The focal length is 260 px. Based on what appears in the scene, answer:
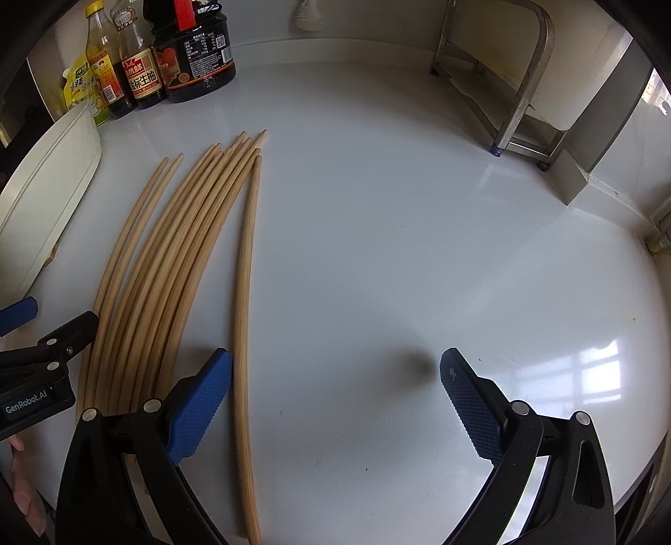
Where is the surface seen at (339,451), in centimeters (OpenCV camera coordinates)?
(0.1, 7.4, 9.9)

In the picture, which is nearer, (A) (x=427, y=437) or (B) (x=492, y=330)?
(A) (x=427, y=437)

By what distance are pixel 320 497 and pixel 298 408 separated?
0.151ft

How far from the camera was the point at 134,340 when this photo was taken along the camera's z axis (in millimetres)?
108

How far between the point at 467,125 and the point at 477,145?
0.04 m

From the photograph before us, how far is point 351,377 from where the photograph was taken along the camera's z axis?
0.11 m

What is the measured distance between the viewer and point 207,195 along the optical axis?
151 mm

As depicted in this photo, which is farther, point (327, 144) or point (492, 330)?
point (327, 144)

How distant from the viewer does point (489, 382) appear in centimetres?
7.7

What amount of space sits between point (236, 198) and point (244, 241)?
38 mm

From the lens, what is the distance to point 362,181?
16.0 centimetres

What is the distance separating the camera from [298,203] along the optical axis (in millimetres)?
151

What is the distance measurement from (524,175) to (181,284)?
0.949ft

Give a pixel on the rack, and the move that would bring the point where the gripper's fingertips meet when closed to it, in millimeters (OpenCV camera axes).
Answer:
(522, 106), offset (151, -184, 1)

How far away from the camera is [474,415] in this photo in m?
0.07

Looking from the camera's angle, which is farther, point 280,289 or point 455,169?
point 455,169

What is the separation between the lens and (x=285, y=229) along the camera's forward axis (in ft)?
0.47

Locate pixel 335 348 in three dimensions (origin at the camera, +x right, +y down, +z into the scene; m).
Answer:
(-0.001, 0.029, 0.118)
